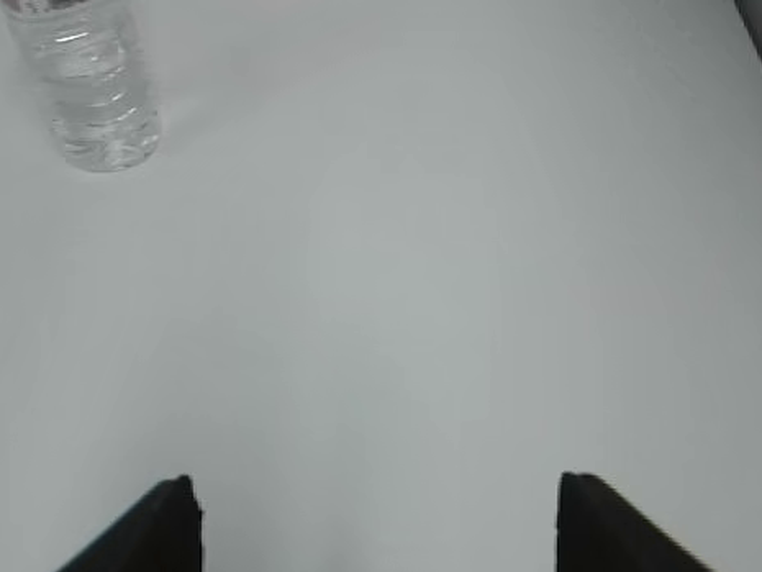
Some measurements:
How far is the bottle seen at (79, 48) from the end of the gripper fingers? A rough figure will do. 38 centimetres
